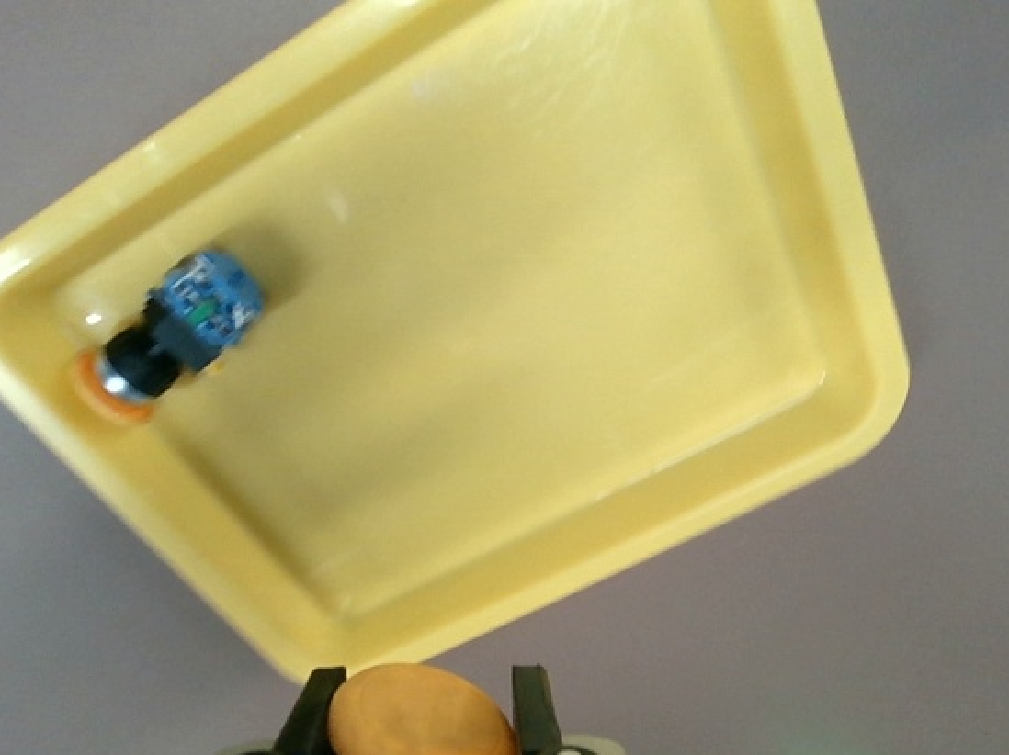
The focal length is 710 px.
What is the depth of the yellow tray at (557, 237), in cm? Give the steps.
Physical span ~ 33.3 cm
Edge pixels: (80, 473), (844, 120)
Apparent span = sqrt((844 - 80)**2 + (473 - 120)**2) = 842 px
Depth = focal length * physical span / apparent span = 710 * 33.3 / 842 = 28.1 cm
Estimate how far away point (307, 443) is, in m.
0.334
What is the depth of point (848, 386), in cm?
32.4
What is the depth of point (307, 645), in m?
0.371
